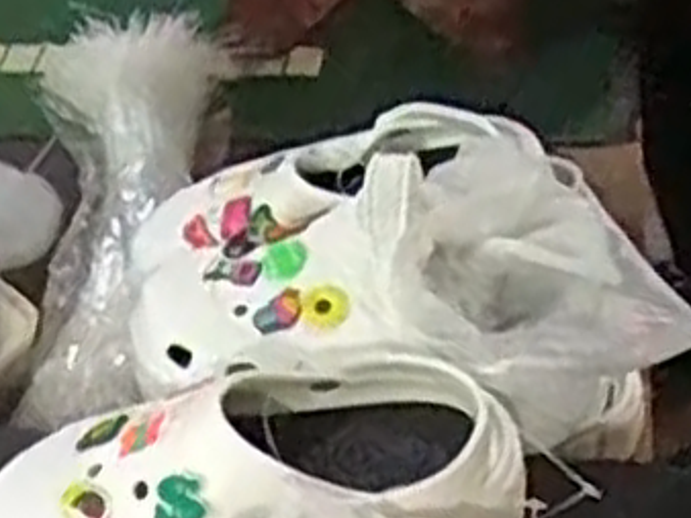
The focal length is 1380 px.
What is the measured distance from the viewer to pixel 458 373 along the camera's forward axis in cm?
66.6

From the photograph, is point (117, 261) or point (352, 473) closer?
point (352, 473)

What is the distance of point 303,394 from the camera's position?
67.5 centimetres

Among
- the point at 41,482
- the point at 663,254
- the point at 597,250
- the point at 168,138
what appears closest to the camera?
the point at 41,482

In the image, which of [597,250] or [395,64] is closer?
[597,250]

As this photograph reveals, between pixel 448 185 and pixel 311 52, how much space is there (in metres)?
0.508

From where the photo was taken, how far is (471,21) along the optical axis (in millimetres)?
1210

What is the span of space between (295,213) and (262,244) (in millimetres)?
29

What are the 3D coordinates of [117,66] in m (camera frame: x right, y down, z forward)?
(-0.191, -0.161, 1.158)

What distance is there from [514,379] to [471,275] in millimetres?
58

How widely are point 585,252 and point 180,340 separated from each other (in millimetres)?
217

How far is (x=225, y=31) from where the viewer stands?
4.136 feet

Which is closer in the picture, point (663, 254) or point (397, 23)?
point (397, 23)

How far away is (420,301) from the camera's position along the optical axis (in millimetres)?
706

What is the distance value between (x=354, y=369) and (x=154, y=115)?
19.44 inches

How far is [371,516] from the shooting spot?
1.909ft

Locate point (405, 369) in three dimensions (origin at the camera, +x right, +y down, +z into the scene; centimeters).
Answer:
(3.0, 5.4, 67.5)

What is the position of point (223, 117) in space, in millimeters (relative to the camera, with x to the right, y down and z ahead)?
(-100, -116, 1139)

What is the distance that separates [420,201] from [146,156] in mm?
385

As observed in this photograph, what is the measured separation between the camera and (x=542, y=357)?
691 mm

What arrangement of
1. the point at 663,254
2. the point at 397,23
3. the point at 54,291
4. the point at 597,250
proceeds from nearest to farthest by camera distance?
the point at 597,250
the point at 54,291
the point at 397,23
the point at 663,254

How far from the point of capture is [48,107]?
3.786 feet

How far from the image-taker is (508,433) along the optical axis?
66.2cm
